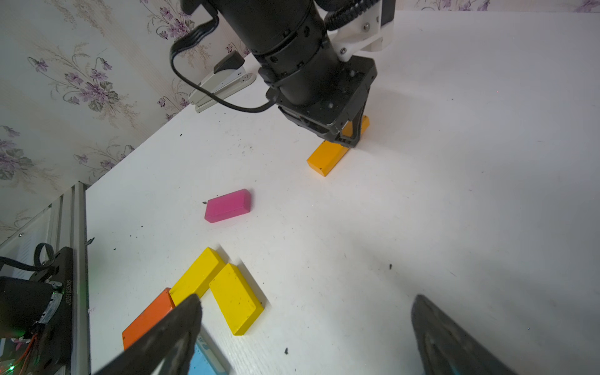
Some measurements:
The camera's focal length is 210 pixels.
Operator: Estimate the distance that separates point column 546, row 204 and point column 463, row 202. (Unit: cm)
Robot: approx. 5.7 centimeters
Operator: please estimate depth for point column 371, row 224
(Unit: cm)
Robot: approx. 21.5 centimeters
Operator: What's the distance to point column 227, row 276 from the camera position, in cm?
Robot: approx. 22.3 centimeters
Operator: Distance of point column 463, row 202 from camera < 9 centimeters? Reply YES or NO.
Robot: NO
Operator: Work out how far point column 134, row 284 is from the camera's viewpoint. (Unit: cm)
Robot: approx. 27.8 centimeters
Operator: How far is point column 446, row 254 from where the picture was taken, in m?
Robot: approx. 0.180 meters
